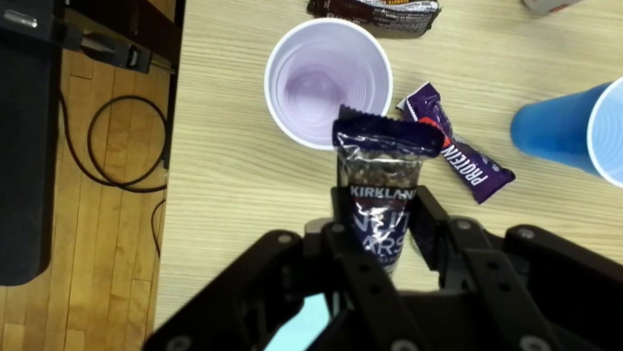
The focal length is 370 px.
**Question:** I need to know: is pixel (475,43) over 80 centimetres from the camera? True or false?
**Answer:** false

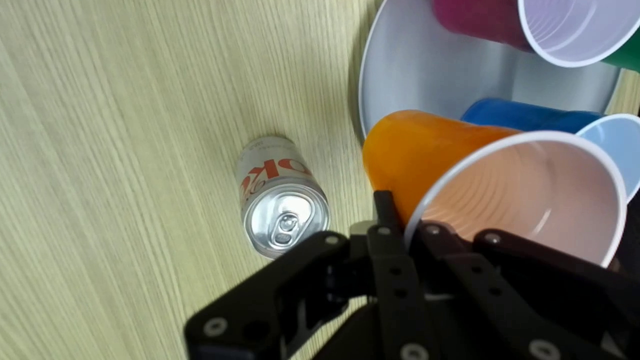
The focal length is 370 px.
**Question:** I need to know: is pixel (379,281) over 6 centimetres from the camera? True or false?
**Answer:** true

